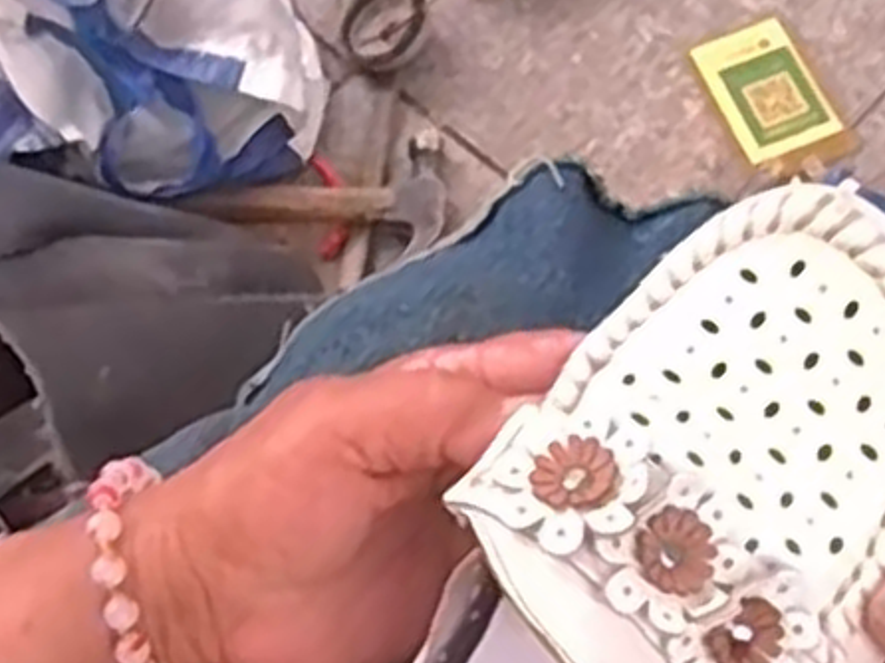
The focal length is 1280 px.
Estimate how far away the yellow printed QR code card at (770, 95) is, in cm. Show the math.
Opposite edges: (735, 29), (815, 164)
True size ~ 10.6 cm
Apparent size = sqrt((815 - 735)**2 + (164 - 29)**2) = 157 px
Depth = focal length * true size / apparent size = 1280 * 10.6 / 157 = 86.4 cm
